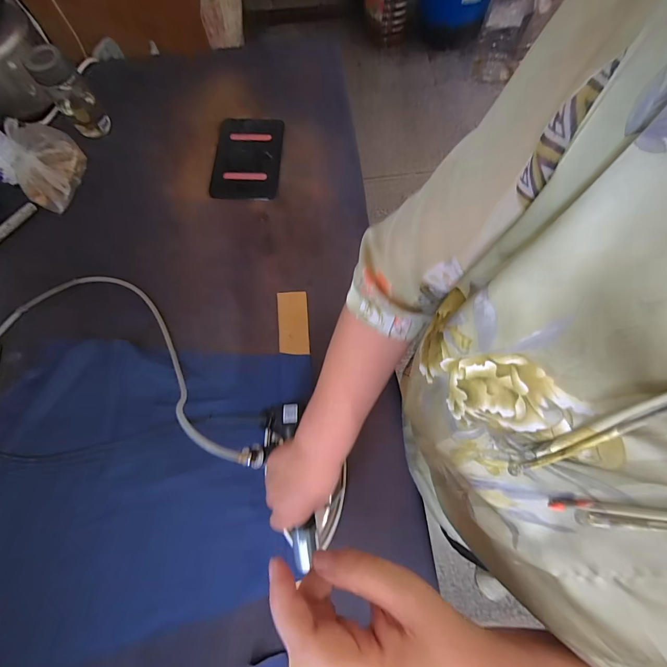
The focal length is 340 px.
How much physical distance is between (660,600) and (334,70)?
120.7cm

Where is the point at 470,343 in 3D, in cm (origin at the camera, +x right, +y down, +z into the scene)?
(9.4, 0.7, 23.6)

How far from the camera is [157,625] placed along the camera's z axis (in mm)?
482

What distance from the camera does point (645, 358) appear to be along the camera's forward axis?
159mm

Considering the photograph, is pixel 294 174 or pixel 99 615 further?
pixel 294 174

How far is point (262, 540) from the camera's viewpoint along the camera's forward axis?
1.763ft

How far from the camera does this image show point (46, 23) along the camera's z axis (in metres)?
1.08

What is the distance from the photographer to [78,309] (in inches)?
24.99

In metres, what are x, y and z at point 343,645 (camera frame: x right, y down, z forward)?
(0.005, 0.165, 0.182)

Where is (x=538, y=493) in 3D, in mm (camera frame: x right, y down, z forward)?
(130, 102, 219)

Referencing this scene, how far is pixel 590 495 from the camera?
19.4cm

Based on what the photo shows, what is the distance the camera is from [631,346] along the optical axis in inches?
6.47

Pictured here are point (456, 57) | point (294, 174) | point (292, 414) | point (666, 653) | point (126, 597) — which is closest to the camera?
point (666, 653)

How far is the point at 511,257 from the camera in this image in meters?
0.22

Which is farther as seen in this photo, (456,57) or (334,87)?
(456,57)

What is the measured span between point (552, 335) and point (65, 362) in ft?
2.31

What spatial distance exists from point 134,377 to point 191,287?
187 millimetres

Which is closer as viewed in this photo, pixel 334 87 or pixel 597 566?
pixel 597 566

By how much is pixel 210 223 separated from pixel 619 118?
669mm

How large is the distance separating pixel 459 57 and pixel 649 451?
98.64 inches

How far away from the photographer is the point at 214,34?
5.140 ft

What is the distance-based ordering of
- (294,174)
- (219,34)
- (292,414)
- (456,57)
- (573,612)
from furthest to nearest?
(456,57), (219,34), (294,174), (292,414), (573,612)

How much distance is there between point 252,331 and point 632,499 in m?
0.56
